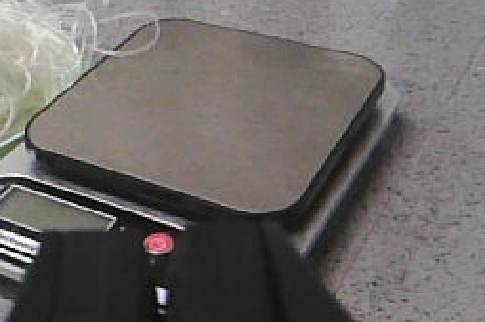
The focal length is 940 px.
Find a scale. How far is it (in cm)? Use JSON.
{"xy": [203, 122], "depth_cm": 43.1}
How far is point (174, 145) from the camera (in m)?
0.416
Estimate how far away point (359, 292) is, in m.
0.380
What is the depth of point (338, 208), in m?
0.428
